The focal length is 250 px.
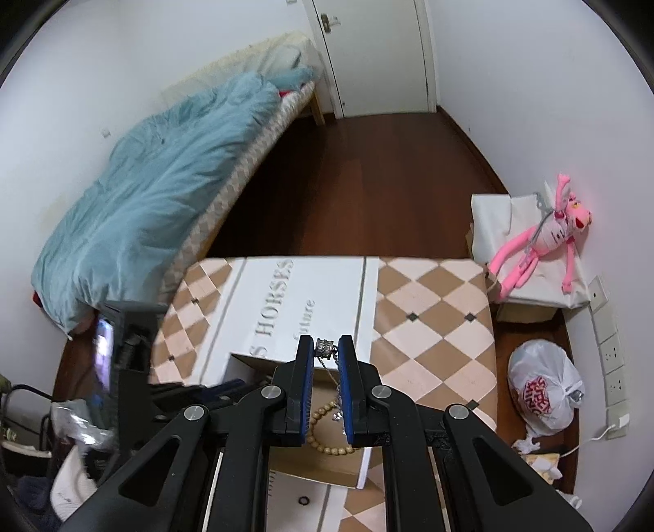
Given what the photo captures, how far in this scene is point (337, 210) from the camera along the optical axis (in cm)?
117.9

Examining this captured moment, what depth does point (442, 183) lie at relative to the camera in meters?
1.147

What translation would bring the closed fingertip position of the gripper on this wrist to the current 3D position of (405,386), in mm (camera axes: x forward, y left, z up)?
(147, -96, -94)

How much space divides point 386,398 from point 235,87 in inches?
67.06

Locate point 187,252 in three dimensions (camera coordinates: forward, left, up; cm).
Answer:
(56.3, 34.6, 6.5)

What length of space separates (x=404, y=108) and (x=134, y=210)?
2211 millimetres

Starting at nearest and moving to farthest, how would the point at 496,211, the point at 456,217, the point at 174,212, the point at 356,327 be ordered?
the point at 356,327, the point at 174,212, the point at 496,211, the point at 456,217

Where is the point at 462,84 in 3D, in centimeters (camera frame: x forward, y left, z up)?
(105.1, -85.6, 121.3)

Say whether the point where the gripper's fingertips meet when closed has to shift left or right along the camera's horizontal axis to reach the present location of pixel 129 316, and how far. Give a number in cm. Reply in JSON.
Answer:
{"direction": "left", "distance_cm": 10.6}

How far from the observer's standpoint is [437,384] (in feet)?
0.871

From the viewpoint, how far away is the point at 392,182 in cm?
122.5

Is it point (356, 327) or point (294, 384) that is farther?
point (356, 327)

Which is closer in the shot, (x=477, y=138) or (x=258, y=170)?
(x=477, y=138)

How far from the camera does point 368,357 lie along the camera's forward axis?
0.309m

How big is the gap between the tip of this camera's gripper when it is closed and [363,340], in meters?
0.206

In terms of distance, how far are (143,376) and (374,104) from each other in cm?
238.0

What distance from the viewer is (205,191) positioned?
59.7 cm

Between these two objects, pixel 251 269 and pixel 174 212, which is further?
pixel 174 212

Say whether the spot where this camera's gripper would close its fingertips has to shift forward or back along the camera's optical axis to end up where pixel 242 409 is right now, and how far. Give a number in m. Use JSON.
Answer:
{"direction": "back", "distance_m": 0.063}

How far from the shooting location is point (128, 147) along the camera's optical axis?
1.210 metres

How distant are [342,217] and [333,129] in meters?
1.158

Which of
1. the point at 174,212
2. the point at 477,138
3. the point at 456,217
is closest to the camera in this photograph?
the point at 174,212

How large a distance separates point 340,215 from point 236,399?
104.9cm

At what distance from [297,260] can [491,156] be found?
4.078ft

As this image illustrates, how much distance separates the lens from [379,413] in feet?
0.228

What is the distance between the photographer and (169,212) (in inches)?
19.35

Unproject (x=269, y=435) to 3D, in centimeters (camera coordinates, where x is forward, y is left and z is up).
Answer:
(6.2, 1.6, -4.6)
